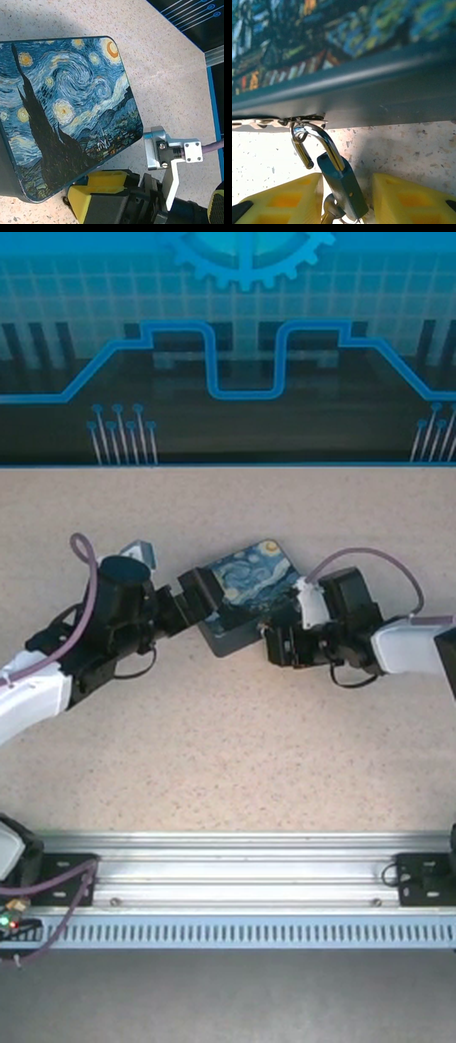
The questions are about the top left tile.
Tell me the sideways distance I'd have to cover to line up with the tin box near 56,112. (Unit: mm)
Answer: 30 mm to the left
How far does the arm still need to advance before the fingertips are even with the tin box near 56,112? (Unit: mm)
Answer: approximately 117 mm
